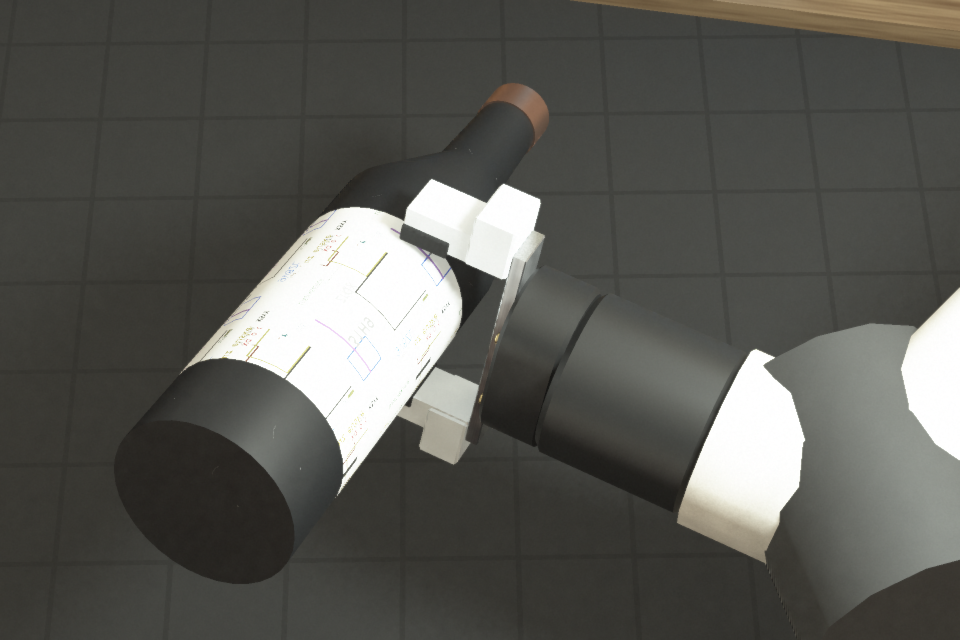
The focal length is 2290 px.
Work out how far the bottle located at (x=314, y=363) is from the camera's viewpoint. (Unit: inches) I'd estimate 33.9 in.
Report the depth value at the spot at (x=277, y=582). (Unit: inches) Around 41.2 in.
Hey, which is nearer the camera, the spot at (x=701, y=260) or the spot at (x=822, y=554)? The spot at (x=822, y=554) is nearer the lens.
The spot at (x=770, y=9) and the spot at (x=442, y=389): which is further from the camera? The spot at (x=770, y=9) sits farther back.
